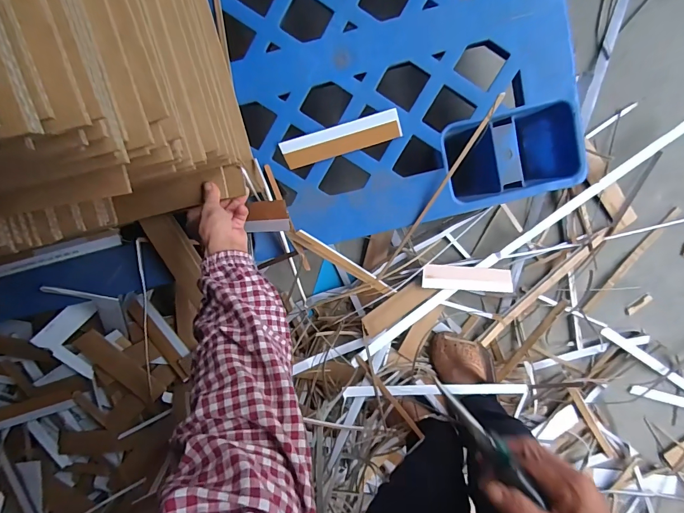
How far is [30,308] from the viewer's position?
0.645 meters

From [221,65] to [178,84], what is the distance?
0.177m

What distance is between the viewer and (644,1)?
626 mm

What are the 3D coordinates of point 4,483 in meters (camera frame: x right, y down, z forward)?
(-0.614, 0.412, 0.652)

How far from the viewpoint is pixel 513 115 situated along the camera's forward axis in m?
0.554

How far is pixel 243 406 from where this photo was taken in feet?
0.938

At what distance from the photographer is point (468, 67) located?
0.677 m

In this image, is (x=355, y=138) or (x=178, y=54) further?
(x=355, y=138)

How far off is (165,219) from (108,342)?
0.983 ft

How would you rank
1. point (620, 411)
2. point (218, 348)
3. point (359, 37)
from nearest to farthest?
1. point (218, 348)
2. point (359, 37)
3. point (620, 411)

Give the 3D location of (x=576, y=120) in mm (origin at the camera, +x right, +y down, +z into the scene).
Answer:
(347, -200, 542)

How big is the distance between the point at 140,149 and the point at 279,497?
262 mm

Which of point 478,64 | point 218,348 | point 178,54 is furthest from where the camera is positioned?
point 478,64

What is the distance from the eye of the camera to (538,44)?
521 millimetres

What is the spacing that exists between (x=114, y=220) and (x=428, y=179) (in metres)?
0.446

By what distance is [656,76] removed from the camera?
65.8cm

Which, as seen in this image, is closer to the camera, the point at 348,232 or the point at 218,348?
the point at 218,348

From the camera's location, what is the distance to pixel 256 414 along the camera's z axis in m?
0.280

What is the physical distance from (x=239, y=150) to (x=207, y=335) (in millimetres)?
290

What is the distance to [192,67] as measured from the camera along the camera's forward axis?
0.385 metres

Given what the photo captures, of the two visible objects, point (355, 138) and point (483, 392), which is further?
point (483, 392)

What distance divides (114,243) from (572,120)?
72.6cm

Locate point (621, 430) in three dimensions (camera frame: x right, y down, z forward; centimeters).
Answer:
(58.7, 36.6, 76.1)
